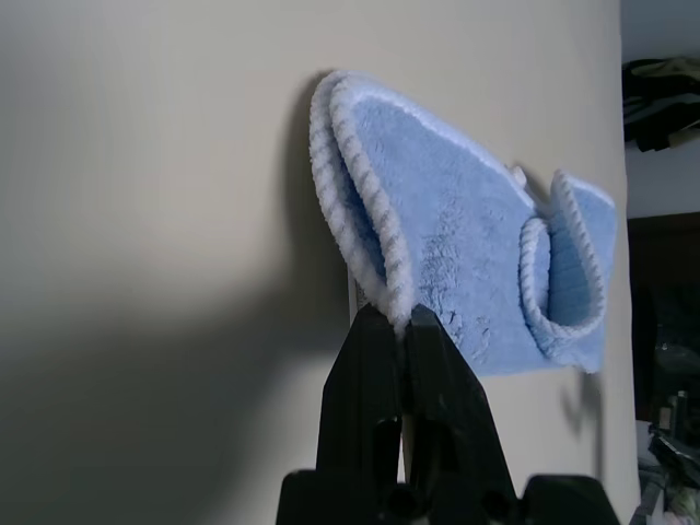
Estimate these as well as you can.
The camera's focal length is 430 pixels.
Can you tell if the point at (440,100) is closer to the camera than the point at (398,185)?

nope

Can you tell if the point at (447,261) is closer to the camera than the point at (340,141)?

nope

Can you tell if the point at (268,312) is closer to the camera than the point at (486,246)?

yep

